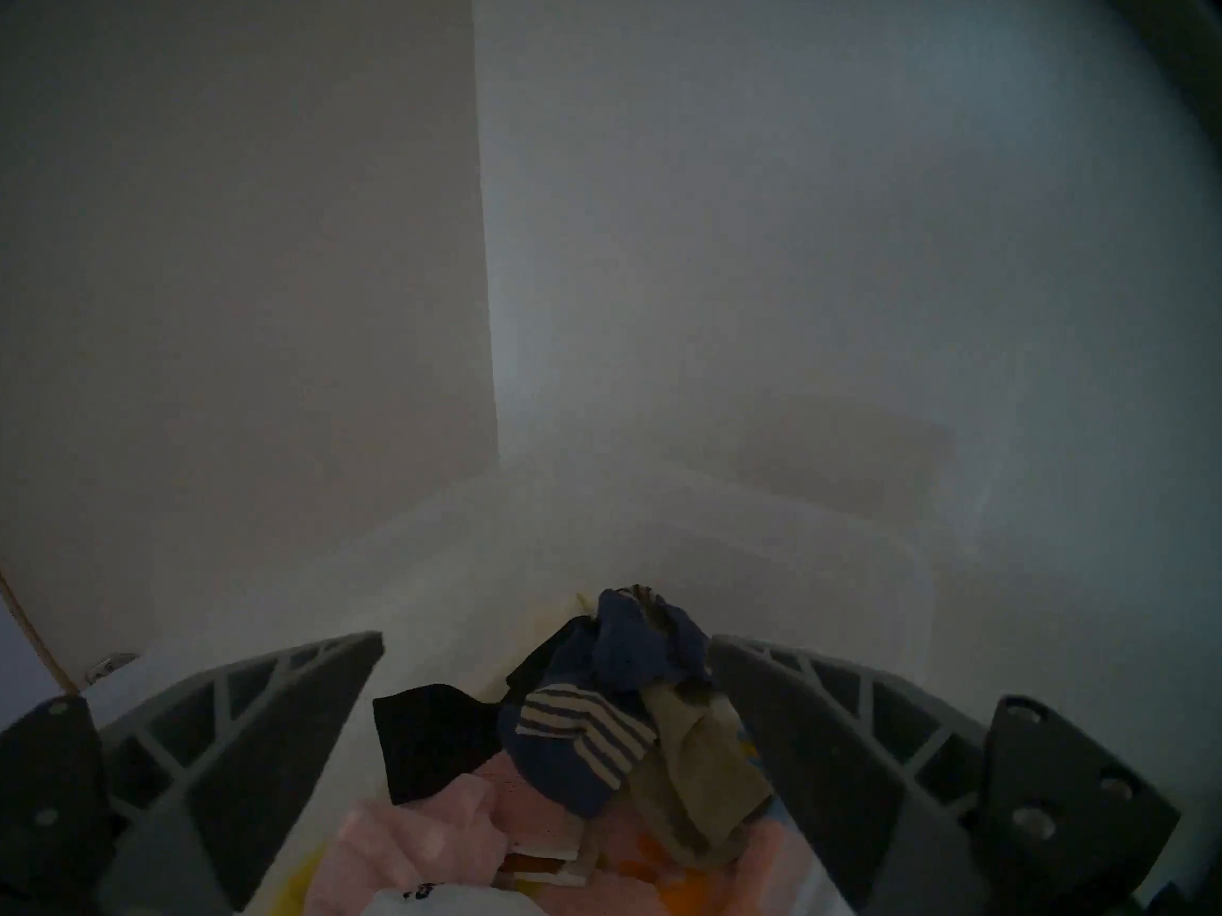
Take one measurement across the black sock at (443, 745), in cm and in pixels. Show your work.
True size ~ 6.6 cm
Endpoints: (431, 684), (451, 782)
Size in the image = sqrt((451 - 431)**2 + (782 - 684)**2) = 100 px
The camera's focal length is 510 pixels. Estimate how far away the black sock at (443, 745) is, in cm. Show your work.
Distance from the camera = focal length * true size / size in the image = 510 * 6.6 / 100 = 33.7 cm
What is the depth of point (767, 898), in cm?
24.6
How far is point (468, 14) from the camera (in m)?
0.428
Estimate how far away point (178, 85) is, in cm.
27.9
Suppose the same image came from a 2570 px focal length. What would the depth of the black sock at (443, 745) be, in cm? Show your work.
Distance from the camera = focal length * true size / size in the image = 2570 * 6.6 / 100 = 169.6 cm
